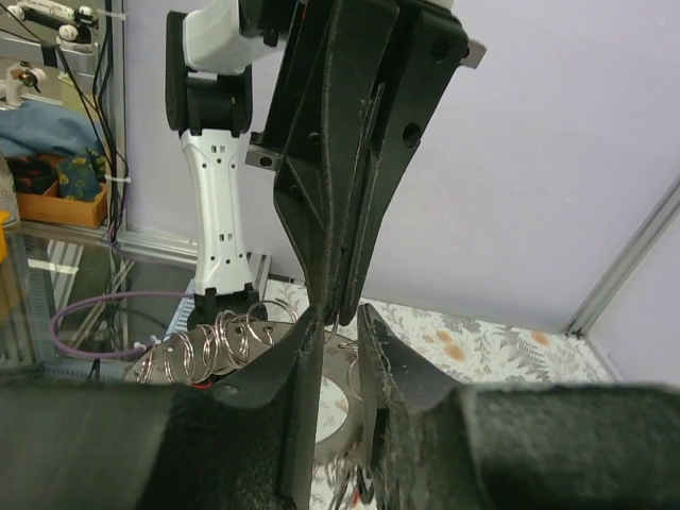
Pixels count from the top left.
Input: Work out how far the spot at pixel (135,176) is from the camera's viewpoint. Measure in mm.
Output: 750 mm or so.
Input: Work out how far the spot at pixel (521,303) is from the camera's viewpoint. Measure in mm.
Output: 943 mm or so.
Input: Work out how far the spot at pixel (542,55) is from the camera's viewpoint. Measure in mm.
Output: 660 mm or so.
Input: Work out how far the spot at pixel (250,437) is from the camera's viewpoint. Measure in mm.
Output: 45 mm or so.
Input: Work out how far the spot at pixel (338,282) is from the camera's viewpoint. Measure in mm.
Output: 160 mm or so.
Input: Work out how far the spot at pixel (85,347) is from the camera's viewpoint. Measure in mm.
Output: 568 mm or so.
